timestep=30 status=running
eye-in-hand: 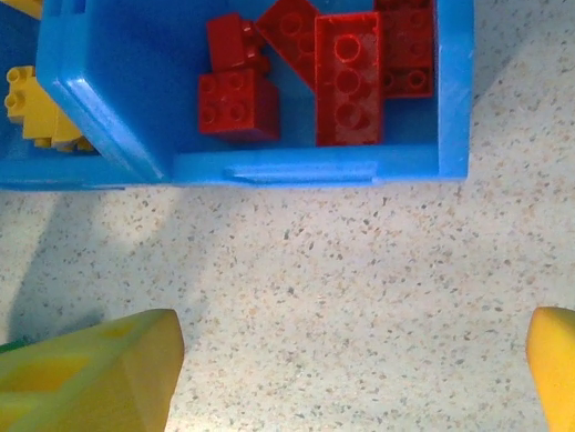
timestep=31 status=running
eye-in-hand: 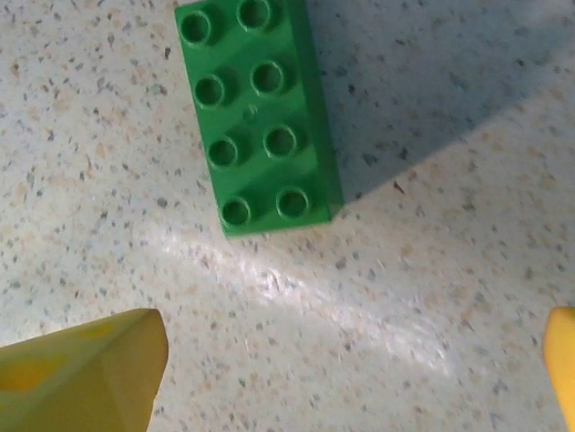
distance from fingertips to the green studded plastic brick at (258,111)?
Roughly 58mm
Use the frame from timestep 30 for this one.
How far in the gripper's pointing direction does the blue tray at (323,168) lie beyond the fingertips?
Roughly 111mm
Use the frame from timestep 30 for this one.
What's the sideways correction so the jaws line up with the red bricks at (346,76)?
Left: 3mm
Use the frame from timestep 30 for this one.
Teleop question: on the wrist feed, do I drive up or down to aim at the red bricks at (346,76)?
Up
